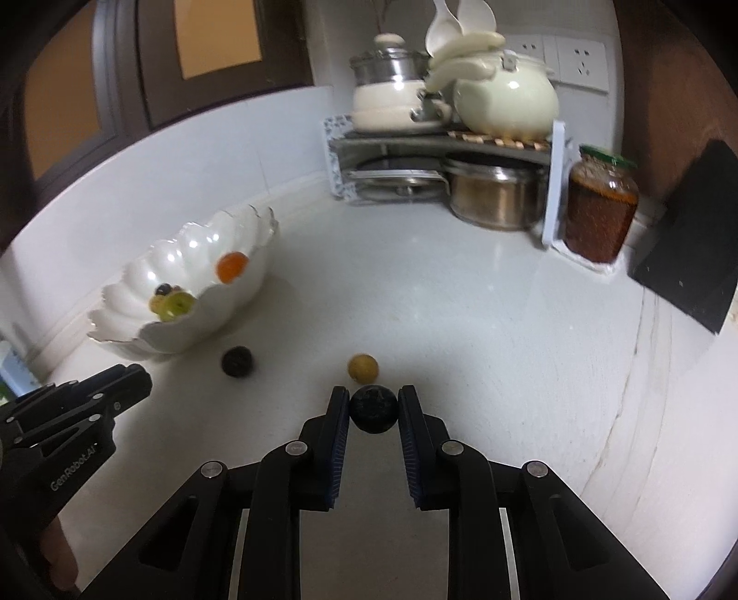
camera range to the spot at x=321, y=440: 81 mm
the spot at x=235, y=183 / the spot at x=394, y=311 distance: 391 mm
distance camera to the spot at x=235, y=183: 427 mm
farther object (the spot at x=314, y=403 | the spot at x=574, y=111): the spot at x=574, y=111
which nearer the spot at x=371, y=180 or the spot at x=210, y=267: the spot at x=210, y=267
estimated depth of the spot at x=394, y=311: 265 mm
